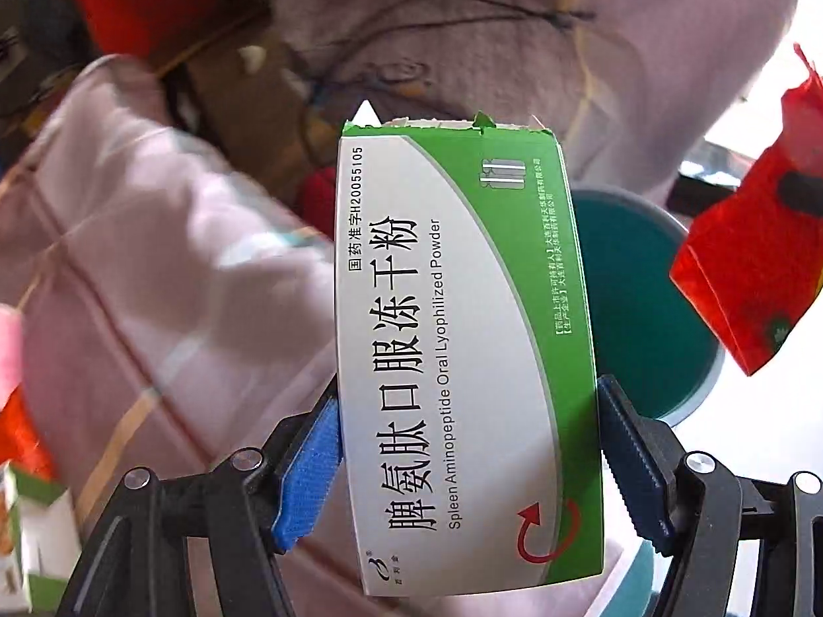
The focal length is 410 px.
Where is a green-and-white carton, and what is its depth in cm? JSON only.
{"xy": [467, 349], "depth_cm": 10.6}
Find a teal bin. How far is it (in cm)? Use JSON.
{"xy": [650, 340], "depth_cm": 41.7}
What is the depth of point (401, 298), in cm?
10.8
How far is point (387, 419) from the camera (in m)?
0.099
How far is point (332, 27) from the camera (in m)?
0.400
